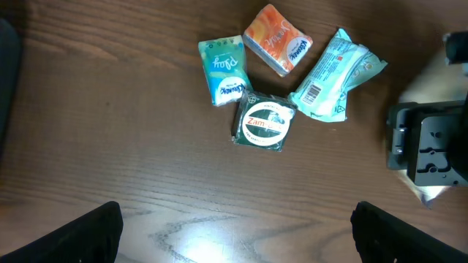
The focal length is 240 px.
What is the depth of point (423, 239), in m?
0.065
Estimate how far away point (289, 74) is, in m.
0.319
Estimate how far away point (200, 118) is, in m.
0.304
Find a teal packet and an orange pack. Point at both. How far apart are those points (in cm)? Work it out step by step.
Teal packet: at (223, 50), depth ≈ 27.2 cm
Orange pack: at (273, 39), depth ≈ 28.3 cm
Offset across the image ≈ 6.2 cm
Depth offset = 28.3 − 27.2 = 1.1 cm
Straight-line distance = √(offset across the image² + depth offset²) = √(6.2² + 1.1²) = 6.3 cm
